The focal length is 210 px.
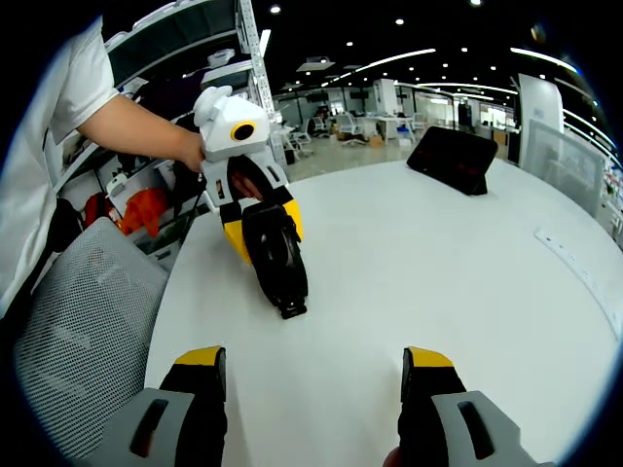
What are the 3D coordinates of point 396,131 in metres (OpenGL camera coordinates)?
(1.758, 2.450, -3.645)

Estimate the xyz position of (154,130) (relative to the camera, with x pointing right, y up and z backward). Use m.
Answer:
(-0.225, 0.164, -0.190)

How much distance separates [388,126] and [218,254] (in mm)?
4469

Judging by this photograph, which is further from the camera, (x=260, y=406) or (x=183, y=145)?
(x=183, y=145)

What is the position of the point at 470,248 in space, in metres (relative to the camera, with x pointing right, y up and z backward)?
(0.196, -0.002, -0.205)

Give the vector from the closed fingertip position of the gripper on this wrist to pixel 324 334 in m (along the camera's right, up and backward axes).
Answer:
(0.005, -0.012, -0.038)

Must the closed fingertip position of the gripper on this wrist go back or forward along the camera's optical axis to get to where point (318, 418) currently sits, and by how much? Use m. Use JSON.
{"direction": "back", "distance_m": 0.019}

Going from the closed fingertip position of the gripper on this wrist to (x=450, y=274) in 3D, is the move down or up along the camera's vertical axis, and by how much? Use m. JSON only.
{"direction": "up", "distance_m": 0.032}

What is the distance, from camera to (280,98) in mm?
4465

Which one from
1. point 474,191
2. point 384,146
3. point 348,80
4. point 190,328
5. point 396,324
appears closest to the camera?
point 396,324

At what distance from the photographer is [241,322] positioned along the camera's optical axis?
187 mm

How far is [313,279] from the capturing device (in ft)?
0.72

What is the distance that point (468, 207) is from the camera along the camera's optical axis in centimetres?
27.8

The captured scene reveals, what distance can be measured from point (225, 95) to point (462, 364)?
33.3 centimetres

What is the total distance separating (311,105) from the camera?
15.300 ft

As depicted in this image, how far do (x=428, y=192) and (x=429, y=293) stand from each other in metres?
0.25

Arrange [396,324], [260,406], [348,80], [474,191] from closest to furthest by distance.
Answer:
[260,406] → [396,324] → [474,191] → [348,80]

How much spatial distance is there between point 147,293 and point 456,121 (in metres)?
6.43

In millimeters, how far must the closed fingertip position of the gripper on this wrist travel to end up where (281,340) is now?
54

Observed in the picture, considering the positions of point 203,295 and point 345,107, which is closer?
point 203,295

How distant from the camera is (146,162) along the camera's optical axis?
887 mm

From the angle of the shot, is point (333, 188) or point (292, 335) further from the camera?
point (333, 188)

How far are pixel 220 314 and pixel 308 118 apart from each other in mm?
5821

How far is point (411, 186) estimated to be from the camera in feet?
1.24

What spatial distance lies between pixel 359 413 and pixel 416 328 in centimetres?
8.3

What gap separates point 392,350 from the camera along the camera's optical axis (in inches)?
5.46

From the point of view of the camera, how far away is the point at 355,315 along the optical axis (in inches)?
6.83
